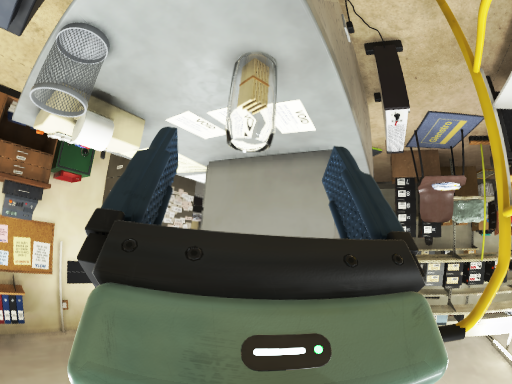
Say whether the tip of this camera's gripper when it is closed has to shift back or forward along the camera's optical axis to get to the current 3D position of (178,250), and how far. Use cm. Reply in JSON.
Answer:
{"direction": "back", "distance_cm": 9.1}

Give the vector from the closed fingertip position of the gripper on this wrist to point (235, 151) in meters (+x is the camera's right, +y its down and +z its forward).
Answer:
(-0.056, -0.090, 0.535)

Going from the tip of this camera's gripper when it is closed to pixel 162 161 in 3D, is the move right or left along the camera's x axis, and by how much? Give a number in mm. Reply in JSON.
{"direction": "left", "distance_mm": 43}

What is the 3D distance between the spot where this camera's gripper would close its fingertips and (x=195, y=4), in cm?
19.1

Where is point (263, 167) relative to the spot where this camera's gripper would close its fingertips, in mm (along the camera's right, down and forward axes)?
(22, -46, 544)

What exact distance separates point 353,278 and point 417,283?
0.02 meters

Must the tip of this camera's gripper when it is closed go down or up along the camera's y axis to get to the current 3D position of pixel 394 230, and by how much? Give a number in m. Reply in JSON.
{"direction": "down", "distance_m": 0.039}

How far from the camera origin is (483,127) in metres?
1.51

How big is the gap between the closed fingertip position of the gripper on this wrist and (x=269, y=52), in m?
0.20

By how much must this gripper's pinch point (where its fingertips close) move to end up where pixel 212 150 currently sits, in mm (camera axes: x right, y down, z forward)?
(-122, -94, 538)

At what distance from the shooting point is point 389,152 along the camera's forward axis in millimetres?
1403

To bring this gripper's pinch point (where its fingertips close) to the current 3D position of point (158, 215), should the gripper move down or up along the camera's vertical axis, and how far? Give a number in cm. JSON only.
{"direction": "down", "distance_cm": 3.4}

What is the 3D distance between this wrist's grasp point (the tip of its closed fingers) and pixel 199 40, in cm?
20.9

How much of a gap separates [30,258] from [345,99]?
3092mm

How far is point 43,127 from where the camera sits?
365 millimetres

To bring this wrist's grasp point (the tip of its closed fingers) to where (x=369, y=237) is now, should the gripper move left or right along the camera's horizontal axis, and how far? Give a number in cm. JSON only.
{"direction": "right", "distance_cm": 5.0}

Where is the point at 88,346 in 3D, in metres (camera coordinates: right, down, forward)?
(-0.034, 0.031, 0.036)

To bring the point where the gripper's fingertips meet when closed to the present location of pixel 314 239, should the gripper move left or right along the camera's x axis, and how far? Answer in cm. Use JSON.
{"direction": "right", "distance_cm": 1.8}

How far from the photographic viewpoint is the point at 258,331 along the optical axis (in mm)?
47

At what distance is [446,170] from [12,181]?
4822 millimetres
